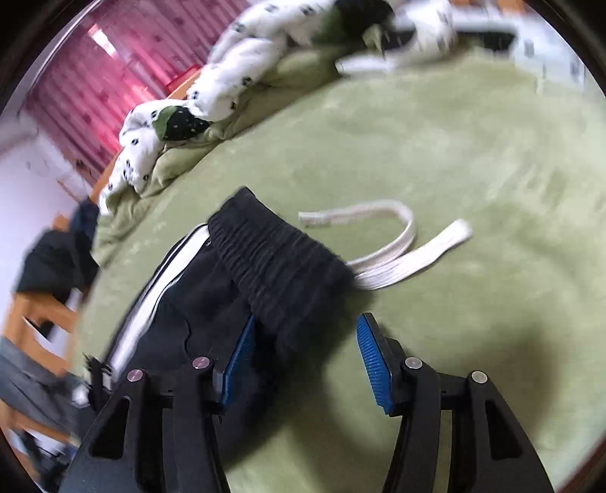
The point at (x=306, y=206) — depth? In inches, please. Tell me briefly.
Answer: About 8.9 inches from the camera.
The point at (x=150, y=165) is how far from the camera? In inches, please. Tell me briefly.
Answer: 22.2 inches.
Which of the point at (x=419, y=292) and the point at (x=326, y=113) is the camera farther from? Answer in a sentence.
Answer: The point at (x=326, y=113), it's more distant.
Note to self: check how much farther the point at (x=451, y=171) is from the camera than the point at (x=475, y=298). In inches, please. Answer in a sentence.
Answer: The gap is 2.0 inches.
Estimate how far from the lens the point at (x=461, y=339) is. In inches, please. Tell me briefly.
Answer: About 3.9 inches.
